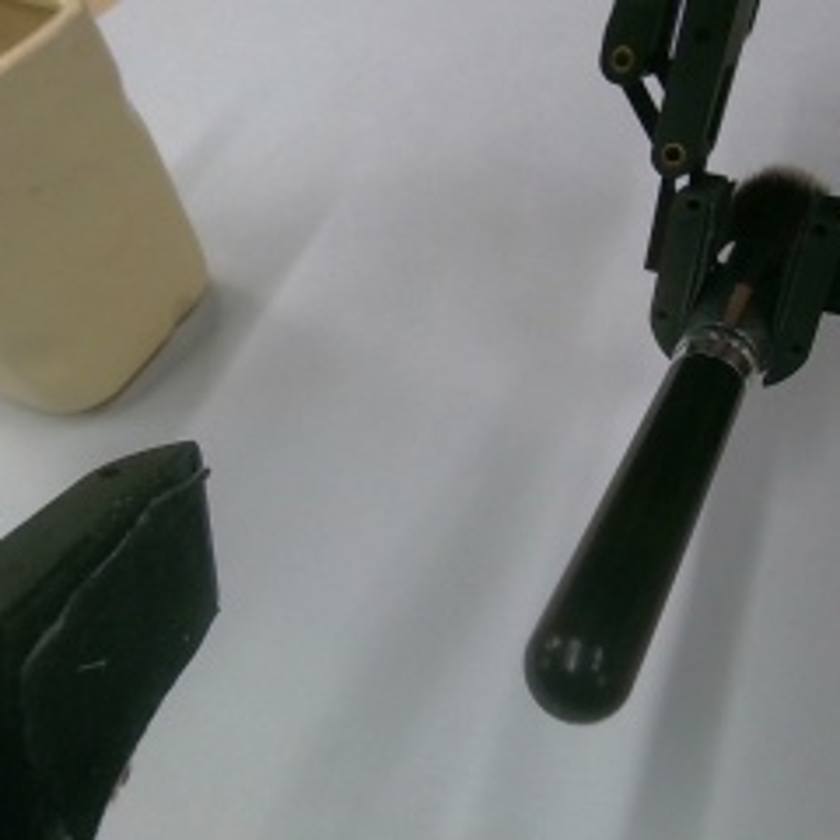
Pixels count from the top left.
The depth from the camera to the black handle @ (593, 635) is 110mm.
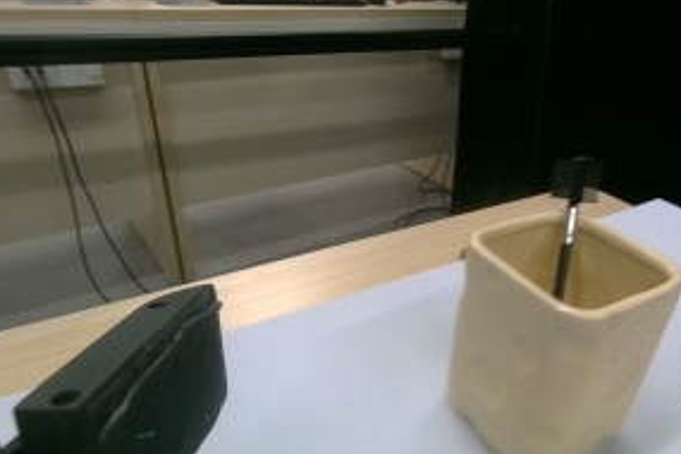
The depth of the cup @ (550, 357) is 220mm.
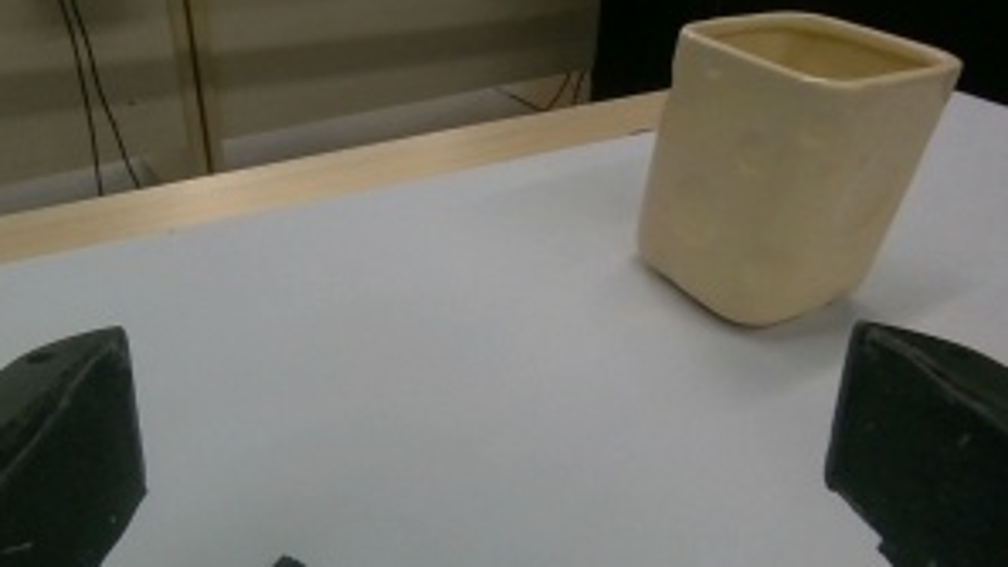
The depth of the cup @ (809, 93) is 250mm.
